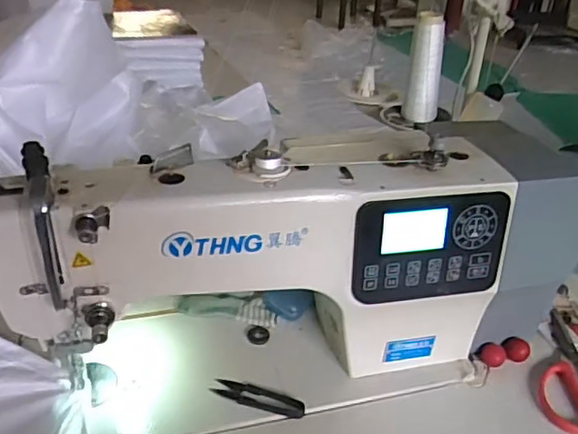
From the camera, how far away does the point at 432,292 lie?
54.8cm

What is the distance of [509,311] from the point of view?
629 millimetres

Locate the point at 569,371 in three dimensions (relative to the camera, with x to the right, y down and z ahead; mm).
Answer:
(310, 170, 617)

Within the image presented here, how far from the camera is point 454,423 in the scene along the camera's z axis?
563 mm

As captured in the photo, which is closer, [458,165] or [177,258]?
[177,258]

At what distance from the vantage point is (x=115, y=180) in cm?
47.8

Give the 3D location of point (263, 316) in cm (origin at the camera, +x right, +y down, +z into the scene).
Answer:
(-2.9, 11.8, 66.7)

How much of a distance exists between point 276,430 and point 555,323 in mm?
387

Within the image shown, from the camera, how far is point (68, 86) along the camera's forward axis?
97.3cm

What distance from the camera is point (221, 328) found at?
65.6cm

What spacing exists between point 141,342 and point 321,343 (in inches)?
7.93

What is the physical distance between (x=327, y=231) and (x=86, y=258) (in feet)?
0.654

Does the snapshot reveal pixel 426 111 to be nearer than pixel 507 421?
No

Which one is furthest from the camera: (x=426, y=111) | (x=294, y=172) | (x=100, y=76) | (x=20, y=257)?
(x=100, y=76)

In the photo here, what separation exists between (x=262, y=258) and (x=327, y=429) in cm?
18.3

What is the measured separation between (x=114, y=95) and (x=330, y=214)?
0.778m

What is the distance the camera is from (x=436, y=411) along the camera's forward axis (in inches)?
22.66

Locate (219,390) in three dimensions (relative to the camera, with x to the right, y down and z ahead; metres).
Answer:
(-0.071, 0.178, 0.580)

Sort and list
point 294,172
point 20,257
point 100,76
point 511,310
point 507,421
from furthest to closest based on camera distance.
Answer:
1. point 100,76
2. point 511,310
3. point 507,421
4. point 294,172
5. point 20,257

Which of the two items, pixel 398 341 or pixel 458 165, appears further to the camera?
pixel 398 341

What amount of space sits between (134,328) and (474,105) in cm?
58.2

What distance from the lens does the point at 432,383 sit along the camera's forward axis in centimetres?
60.6

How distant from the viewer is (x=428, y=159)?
51.8 centimetres
